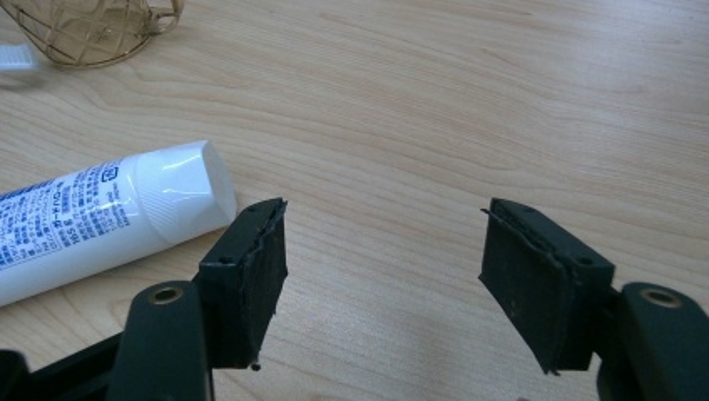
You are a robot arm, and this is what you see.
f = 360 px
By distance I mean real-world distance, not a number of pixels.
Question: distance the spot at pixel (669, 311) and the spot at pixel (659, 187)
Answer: 0.152 m.

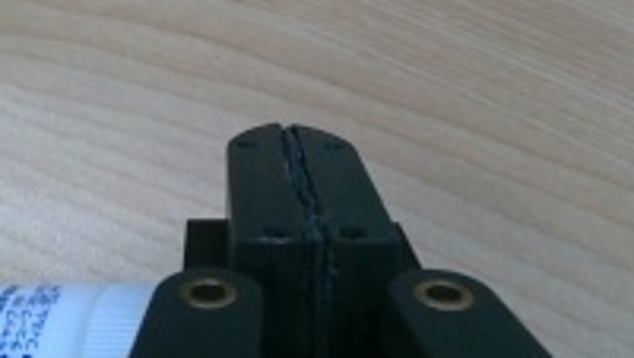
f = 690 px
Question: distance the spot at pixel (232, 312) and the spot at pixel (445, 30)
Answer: 0.117 m.

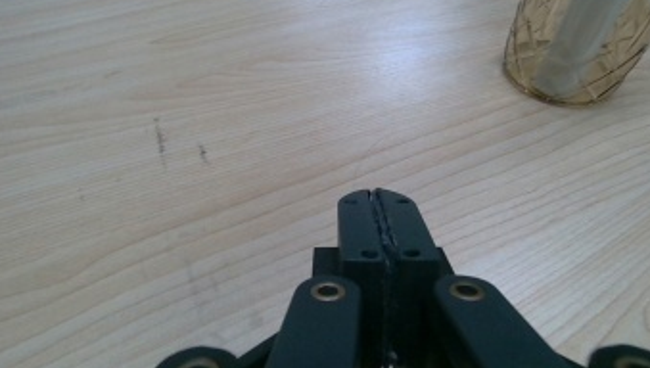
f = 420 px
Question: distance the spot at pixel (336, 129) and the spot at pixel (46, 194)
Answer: 0.154 m.

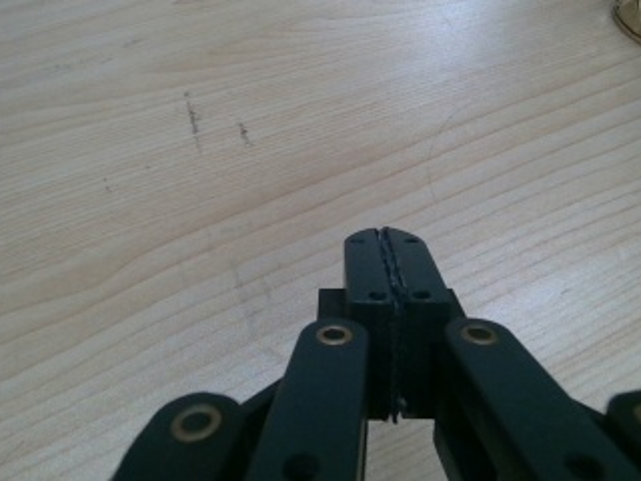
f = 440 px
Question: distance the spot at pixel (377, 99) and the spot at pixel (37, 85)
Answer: 0.177 m.

